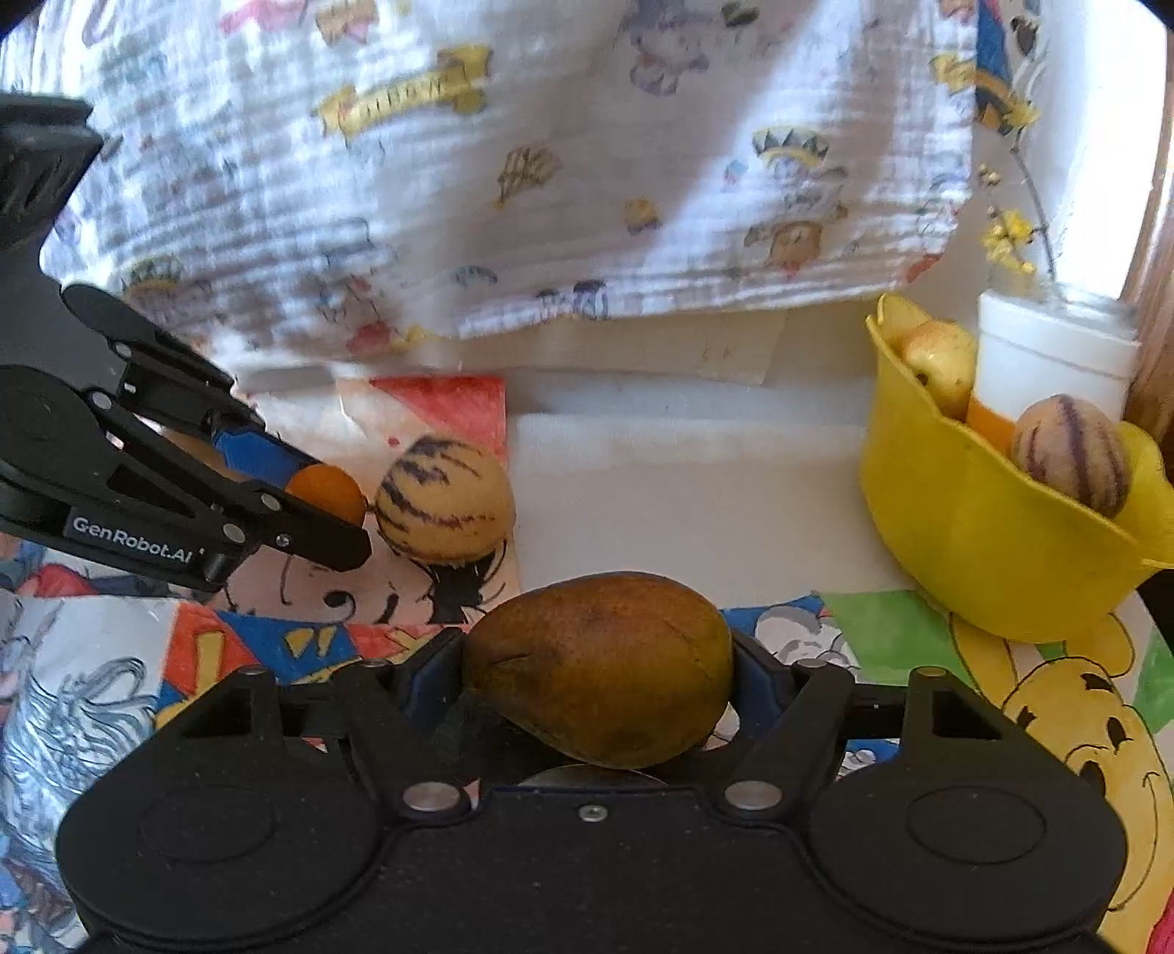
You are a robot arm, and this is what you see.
If this photo were printed on thin paper and held up to a light, would the brown pear look to the left or right of the orange located at (327, 492) when seen from the back?
Left
If you cut the photo vertically between the brown pear and the orange located at (327, 492), would the orange located at (327, 492) be on the right-hand piece?
No
Suppose the picture is drawn on a screen starting at its top row. Which shows up first, the orange located at (327, 492) or the brown pear?
The orange
Judging sizes from this photo as if everything were the same distance away, would you overestimate or underestimate the size of the orange located at (327, 492) relative to the brown pear?
Underestimate
